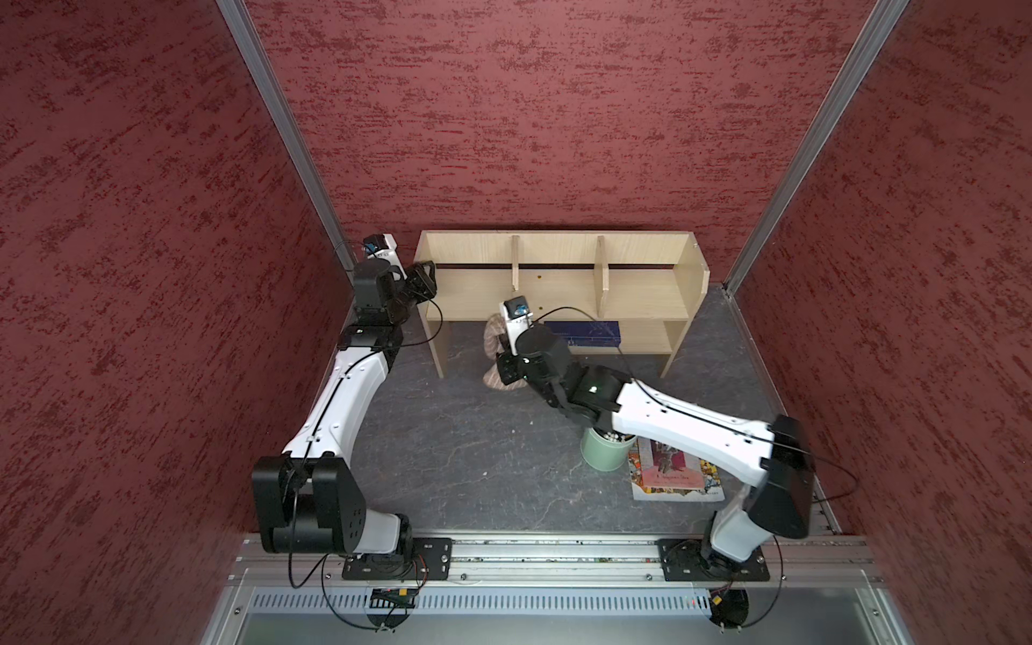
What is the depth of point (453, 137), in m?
0.904
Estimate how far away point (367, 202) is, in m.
1.048
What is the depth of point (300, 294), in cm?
95.3
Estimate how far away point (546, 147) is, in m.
0.923
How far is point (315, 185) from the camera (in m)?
0.977
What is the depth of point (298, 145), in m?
0.900
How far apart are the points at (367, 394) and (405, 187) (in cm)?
65.6
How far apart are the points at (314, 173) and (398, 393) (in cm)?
58.4
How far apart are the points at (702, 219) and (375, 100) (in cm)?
87.1
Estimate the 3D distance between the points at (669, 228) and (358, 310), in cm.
87.4
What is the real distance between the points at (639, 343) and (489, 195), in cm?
54.0
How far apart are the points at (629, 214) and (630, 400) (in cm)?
70.3
